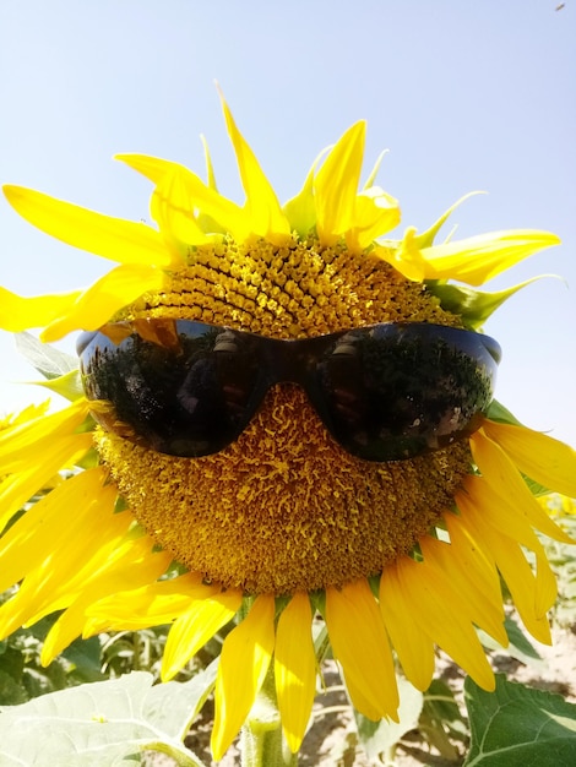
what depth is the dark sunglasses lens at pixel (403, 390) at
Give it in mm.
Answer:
roughly 332 millimetres
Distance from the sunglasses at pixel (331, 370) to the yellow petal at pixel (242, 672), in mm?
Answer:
roughly 117 millimetres
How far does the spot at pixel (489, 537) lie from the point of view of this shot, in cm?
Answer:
roughly 36.5 centimetres
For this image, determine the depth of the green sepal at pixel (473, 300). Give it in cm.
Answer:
roughly 35.6 centimetres
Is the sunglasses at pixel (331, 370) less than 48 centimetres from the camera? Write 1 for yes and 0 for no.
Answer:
1
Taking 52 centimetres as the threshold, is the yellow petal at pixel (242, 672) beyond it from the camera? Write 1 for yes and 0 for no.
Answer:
0
